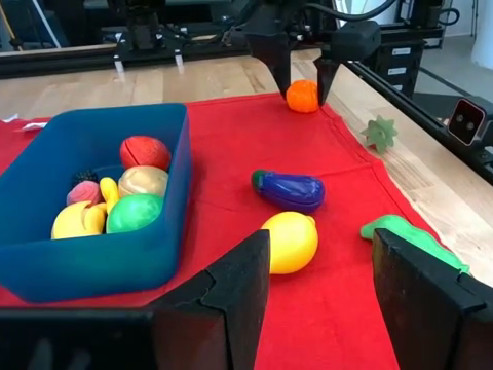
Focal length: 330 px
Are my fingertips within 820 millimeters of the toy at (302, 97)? yep
